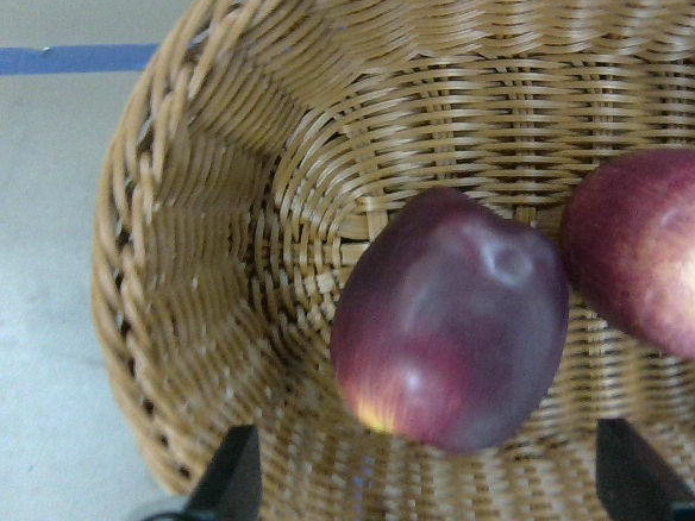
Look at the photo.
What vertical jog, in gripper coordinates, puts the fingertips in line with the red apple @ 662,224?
Up by 6.0cm
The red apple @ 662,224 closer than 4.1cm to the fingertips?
No
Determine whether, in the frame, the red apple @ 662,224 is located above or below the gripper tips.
Above
